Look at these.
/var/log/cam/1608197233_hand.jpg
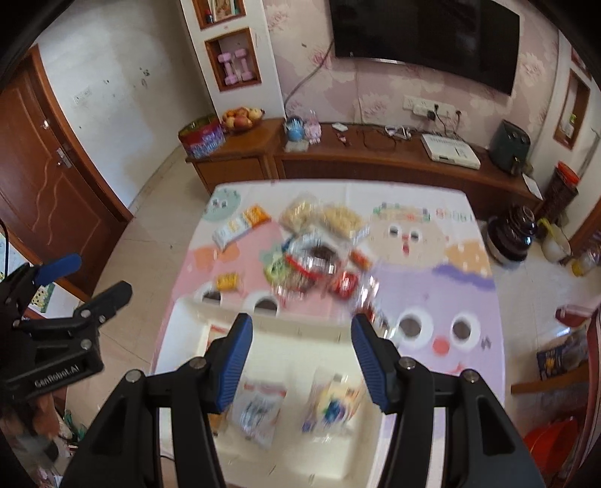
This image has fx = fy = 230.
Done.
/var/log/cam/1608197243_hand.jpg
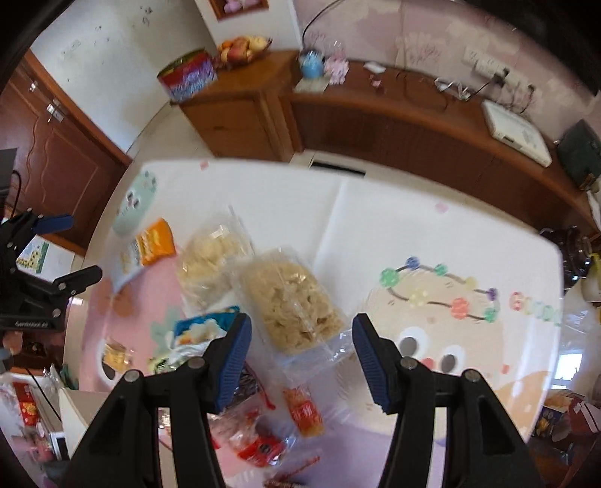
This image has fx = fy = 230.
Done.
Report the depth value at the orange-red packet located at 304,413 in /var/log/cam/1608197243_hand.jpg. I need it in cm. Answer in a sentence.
The depth is 15.1cm.
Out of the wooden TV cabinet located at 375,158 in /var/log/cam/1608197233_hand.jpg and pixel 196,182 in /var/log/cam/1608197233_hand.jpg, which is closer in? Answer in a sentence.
The wooden TV cabinet located at 375,158 in /var/log/cam/1608197233_hand.jpg is closer to the camera.
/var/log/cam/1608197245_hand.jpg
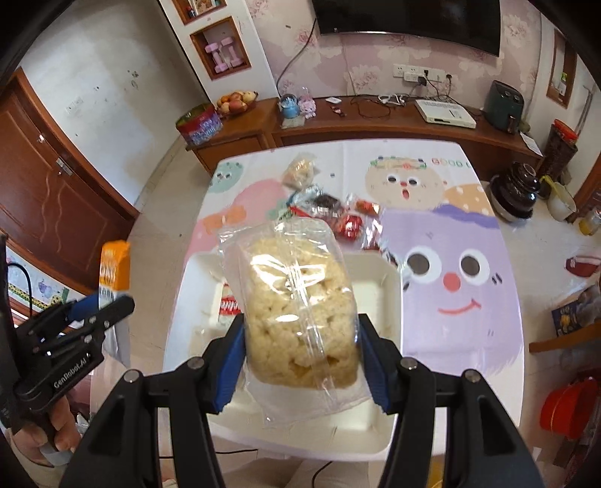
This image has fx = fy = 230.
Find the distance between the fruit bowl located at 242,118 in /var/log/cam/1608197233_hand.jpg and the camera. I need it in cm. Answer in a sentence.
It's 104.8cm away.
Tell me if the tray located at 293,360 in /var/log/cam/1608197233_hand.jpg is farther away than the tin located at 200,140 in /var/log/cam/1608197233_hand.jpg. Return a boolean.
False
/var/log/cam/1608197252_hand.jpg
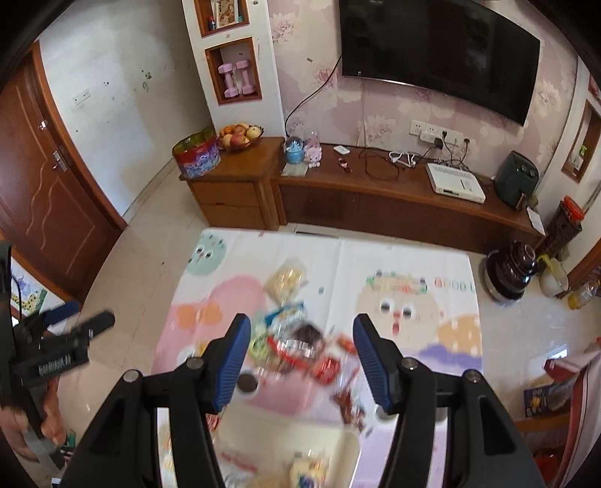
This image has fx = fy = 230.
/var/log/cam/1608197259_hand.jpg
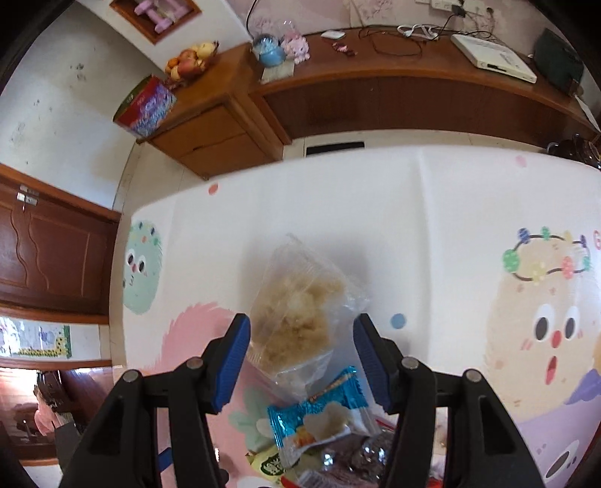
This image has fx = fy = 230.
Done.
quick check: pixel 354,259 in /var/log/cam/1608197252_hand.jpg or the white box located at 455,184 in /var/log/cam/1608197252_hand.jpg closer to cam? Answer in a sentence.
Pixel 354,259 in /var/log/cam/1608197252_hand.jpg sits closer.
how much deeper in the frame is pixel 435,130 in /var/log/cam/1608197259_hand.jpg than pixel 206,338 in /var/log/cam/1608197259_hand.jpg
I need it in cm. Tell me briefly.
By about 59.9cm.
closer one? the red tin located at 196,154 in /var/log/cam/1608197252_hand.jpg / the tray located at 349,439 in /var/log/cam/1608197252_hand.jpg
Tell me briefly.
Closer: the tray
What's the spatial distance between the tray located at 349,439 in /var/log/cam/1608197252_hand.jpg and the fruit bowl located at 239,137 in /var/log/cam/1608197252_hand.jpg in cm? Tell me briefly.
Straight line: 123.9cm.
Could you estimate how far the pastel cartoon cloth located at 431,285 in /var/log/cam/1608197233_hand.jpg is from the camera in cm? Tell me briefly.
35.9cm or so.
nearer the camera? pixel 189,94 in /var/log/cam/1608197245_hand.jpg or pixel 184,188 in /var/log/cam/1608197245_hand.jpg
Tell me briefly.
Pixel 184,188 in /var/log/cam/1608197245_hand.jpg, I think.
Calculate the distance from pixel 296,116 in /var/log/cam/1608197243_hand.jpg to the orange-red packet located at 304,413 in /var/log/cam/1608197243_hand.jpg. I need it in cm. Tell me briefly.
101.4cm
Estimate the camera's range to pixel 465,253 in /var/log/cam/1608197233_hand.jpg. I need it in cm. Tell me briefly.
Estimated at 37.9cm.
